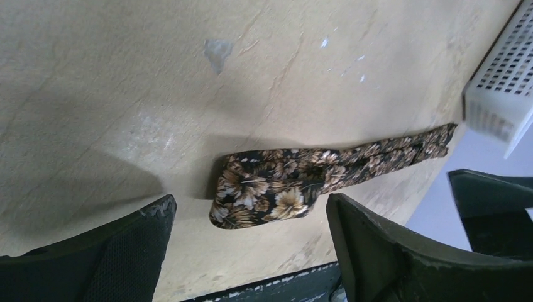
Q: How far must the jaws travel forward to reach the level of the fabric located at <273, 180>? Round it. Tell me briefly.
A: Still 2 cm.
